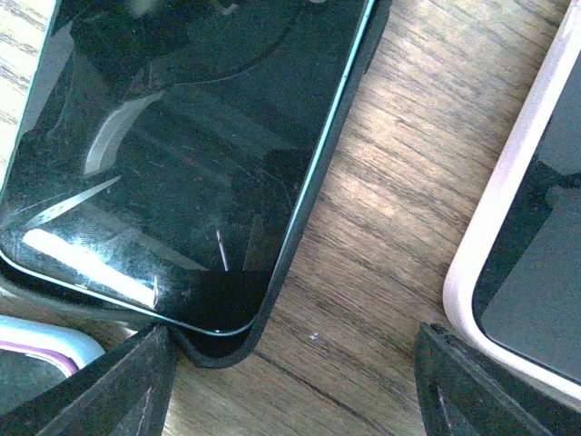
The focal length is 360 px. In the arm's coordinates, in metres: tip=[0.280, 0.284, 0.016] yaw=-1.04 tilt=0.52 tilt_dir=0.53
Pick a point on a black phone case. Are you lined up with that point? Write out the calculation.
Black phone case: pixel (209, 351)
Spot straight below the gripper: (294, 343)
Gap right in the picture ≈ -0.023 m
Gap up in the picture ≈ -0.002 m
Picture right, in the arm's axes = (cos(yaw), sin(yaw)) = (cos(-1.04), sin(-1.04)) = (0.506, -0.862)
Picture up, in the arm's axes = (-sin(yaw), cos(yaw)) = (0.862, 0.506)
Move = gap right × picture right + gap up × picture up = -0.023 × (0.506, -0.862) + (-0.002) × (0.862, 0.506) = (-0.013, 0.019) m
Goal = tip + move = (0.280, 0.284) + (-0.013, 0.019) = (0.267, 0.303) m
Distance to move = √((-0.013)² + 0.019²) = 0.023 m
Lined up (within 0.02 m)? 0.023 ≥ 0.02, so no
